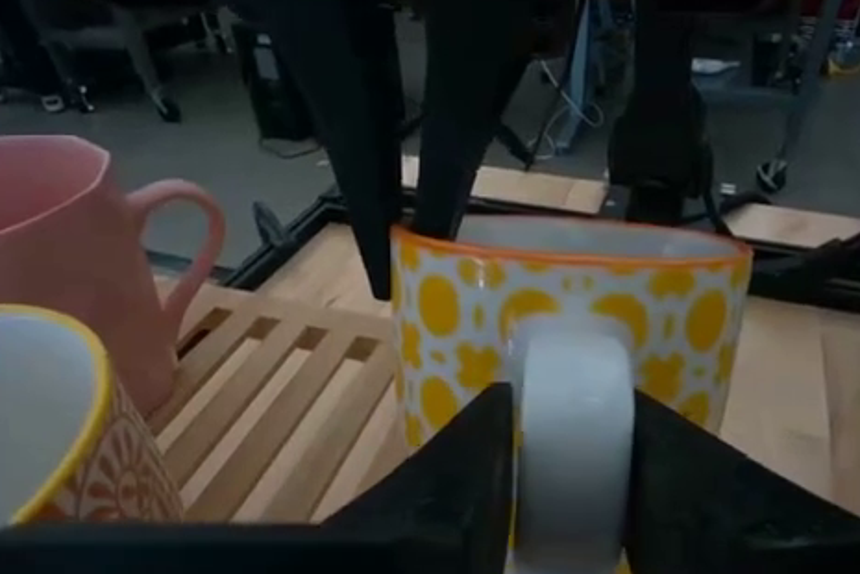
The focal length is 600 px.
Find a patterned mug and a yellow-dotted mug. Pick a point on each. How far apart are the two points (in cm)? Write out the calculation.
Patterned mug: at (37, 452), depth ~ 13.2 cm
Yellow-dotted mug: at (609, 286), depth ~ 10.4 cm
Gap in the image plane ~ 12.8 cm
Depth gap = 13.2 - 10.4 = 2.8 cm
Distance = sqrt(gap in the image plane**2 + depth gap**2) = sqrt(12.8**2 + 2.8**2) = 13.1 cm
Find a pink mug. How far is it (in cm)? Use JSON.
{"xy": [17, 202], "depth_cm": 22.2}
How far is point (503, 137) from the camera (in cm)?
280.3
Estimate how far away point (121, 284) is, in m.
0.205
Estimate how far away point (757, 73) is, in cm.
255.7
